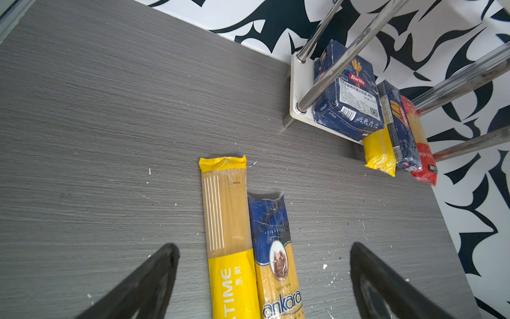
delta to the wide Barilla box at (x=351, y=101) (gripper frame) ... 0.194 m right, 0.008 m up, 0.318 m forward
